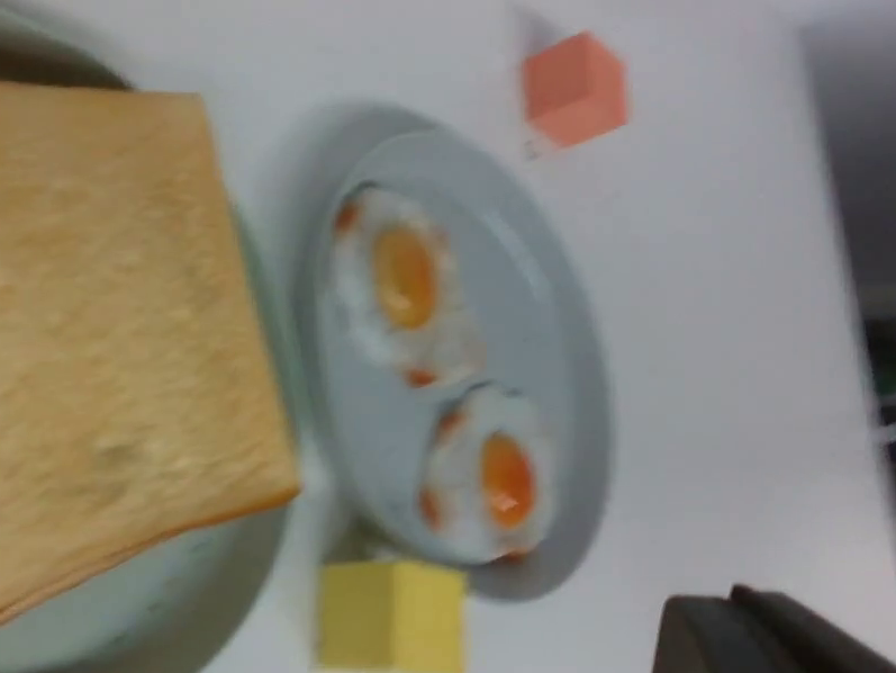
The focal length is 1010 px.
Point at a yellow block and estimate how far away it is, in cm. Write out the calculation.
Position in the image: (392, 603)
Endpoints: (317, 617), (462, 619)
Apparent span = √((462 - 317)² + (619 - 617)²) = 145 px
Actual span ≈ 4.7 cm
Distance from the camera = focal length × actual span / apparent span = 1010 × 4.7 / 145 = 32.7 cm
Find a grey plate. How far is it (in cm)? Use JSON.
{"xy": [397, 150], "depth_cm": 39.3}
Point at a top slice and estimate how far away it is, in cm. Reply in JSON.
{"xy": [2, 212], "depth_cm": 22.1}
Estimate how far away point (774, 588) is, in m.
0.61
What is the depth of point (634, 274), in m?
0.55
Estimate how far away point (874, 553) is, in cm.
75.2
